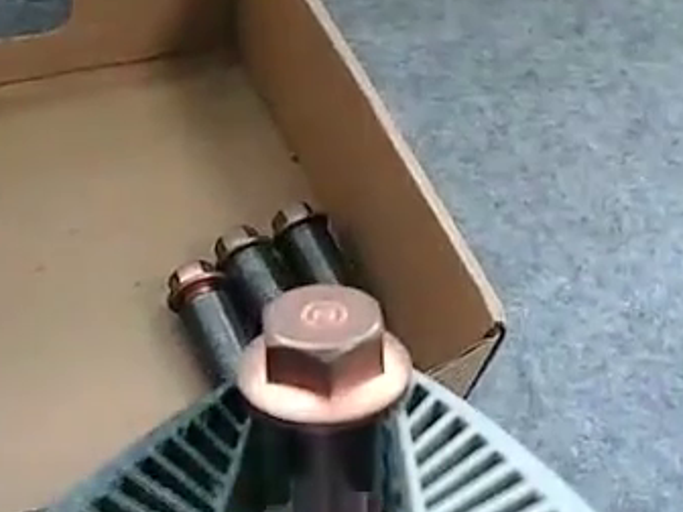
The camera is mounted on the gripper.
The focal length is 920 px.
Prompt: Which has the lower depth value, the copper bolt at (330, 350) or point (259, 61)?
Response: The copper bolt at (330, 350).

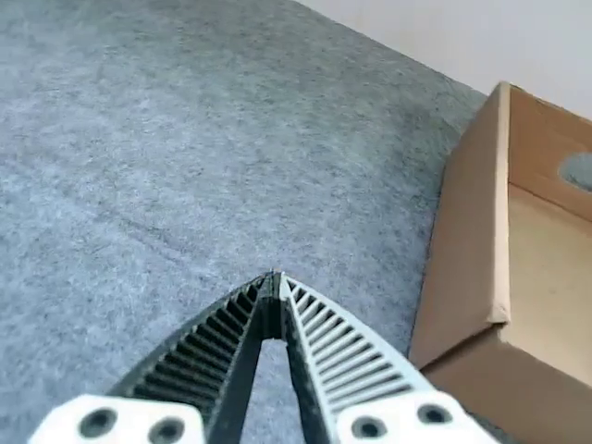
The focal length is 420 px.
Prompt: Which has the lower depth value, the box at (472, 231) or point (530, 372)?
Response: Point (530, 372).

